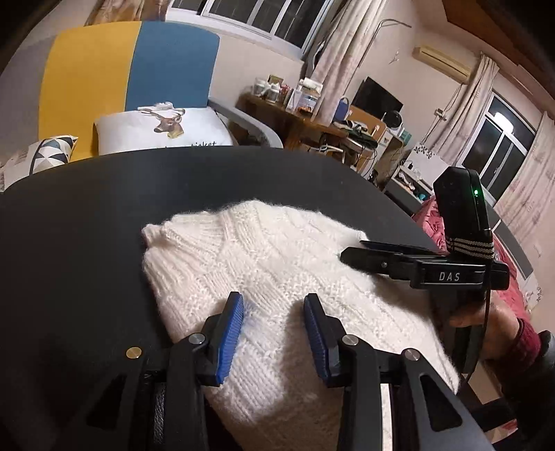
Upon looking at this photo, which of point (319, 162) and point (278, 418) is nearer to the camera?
point (278, 418)

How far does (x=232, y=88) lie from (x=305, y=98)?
445mm

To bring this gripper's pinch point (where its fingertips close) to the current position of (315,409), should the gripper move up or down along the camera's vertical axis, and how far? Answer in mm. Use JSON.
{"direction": "down", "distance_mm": 49}

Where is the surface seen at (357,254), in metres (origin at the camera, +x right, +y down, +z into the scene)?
(0.070, 0.010, 0.165)

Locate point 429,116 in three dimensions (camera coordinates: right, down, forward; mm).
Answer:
(1997, -1600, 1792)

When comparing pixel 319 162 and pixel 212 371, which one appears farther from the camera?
pixel 319 162

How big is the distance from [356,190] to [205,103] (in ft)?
2.45

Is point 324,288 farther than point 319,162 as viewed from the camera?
No

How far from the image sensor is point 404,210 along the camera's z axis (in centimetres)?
218.7

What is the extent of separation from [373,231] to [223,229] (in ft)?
0.99

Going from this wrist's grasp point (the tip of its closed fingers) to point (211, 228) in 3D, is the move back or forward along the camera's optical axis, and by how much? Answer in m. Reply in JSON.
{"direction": "forward", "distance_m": 0.031}

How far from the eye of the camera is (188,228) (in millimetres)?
156

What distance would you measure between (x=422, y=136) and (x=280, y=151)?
2.68 metres

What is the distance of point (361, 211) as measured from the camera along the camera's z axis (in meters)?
0.40

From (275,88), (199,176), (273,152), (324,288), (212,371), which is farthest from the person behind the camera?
(275,88)

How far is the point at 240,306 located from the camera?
112mm

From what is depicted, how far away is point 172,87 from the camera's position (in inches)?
24.30

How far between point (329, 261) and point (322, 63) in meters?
1.61

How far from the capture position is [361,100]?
172.1 centimetres

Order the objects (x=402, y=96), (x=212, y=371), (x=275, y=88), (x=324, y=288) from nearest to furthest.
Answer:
1. (x=212, y=371)
2. (x=324, y=288)
3. (x=275, y=88)
4. (x=402, y=96)

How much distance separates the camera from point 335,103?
129.3 cm

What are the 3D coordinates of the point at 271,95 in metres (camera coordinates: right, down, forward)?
(-0.005, -0.870, 1.048)

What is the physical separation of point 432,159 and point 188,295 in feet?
9.54

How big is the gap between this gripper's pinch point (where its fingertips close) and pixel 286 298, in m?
0.009

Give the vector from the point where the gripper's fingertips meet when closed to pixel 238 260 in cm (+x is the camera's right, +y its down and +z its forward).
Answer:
(-2.3, -2.3, 1.5)

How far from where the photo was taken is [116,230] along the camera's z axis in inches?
6.85

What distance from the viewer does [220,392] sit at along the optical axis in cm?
8.8
